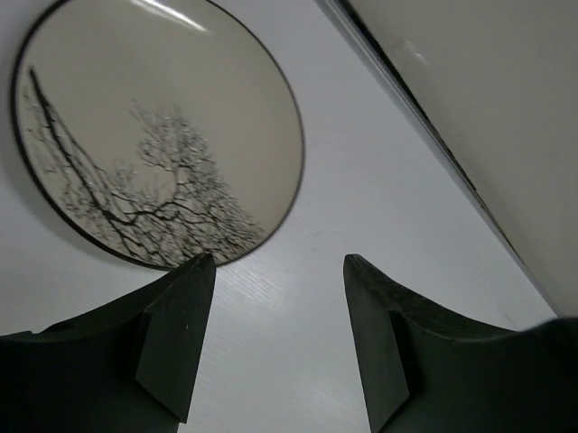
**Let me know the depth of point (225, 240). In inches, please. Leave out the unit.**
10.9

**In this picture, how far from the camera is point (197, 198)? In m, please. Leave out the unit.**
0.273

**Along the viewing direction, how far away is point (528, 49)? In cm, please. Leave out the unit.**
37.5

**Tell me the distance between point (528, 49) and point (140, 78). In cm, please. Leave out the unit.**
39.3

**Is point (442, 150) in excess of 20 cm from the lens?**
Yes.

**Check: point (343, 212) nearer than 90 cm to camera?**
Yes.

